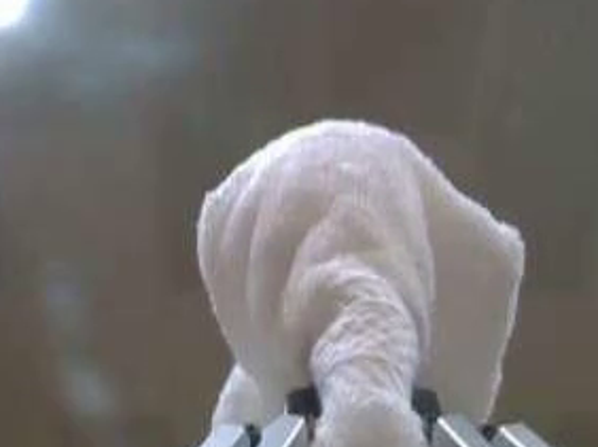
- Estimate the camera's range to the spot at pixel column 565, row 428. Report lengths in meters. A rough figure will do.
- Roughly 1.60 m
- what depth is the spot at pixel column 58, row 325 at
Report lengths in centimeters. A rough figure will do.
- Roughly 140 cm
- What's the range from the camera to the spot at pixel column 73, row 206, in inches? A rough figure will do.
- Roughly 49 in
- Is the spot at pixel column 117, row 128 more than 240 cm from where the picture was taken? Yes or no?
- No
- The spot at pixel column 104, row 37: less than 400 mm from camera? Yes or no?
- No
